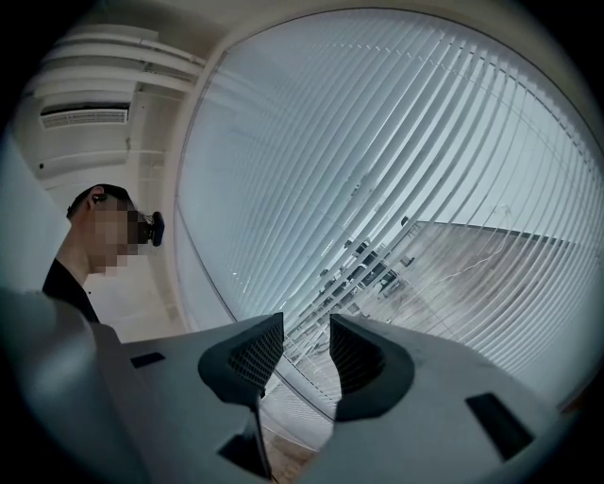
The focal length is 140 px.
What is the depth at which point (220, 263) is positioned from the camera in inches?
19.48

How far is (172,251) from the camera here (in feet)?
3.408

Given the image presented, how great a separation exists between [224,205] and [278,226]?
0.239 metres

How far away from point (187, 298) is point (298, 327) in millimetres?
1312

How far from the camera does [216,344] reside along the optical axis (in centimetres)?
5.1

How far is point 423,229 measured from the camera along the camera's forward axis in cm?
17.3

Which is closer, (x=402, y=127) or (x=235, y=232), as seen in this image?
(x=402, y=127)

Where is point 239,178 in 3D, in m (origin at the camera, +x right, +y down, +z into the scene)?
(-0.175, -0.172, 0.354)

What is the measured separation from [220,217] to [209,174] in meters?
0.186

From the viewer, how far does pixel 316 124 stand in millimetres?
220

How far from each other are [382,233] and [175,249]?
1.418 m

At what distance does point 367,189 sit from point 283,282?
26.7 cm

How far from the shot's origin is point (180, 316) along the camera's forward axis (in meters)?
1.571

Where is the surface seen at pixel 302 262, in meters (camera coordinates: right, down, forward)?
(-0.001, 0.045, 0.295)

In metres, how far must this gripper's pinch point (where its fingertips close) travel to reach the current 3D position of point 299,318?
0.270

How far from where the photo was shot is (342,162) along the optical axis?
0.214 meters

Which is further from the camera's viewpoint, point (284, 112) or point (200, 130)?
point (200, 130)

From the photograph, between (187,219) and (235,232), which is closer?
(235,232)

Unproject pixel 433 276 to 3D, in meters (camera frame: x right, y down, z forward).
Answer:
(0.204, 0.056, 0.173)

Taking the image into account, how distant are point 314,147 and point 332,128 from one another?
0.156ft

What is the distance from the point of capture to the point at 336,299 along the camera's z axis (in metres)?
0.271

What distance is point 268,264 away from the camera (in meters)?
0.350

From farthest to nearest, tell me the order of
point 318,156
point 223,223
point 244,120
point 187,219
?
point 187,219, point 223,223, point 244,120, point 318,156

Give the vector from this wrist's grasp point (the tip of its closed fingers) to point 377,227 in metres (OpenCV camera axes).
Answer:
(0.124, -0.074, 0.100)

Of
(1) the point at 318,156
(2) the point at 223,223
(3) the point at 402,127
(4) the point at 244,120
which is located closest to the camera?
(3) the point at 402,127

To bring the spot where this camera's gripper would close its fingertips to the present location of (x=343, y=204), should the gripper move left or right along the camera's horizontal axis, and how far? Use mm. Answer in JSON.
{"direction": "right", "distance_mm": 73}

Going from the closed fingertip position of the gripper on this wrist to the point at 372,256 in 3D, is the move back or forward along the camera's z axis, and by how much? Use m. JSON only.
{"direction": "forward", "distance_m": 0.114}
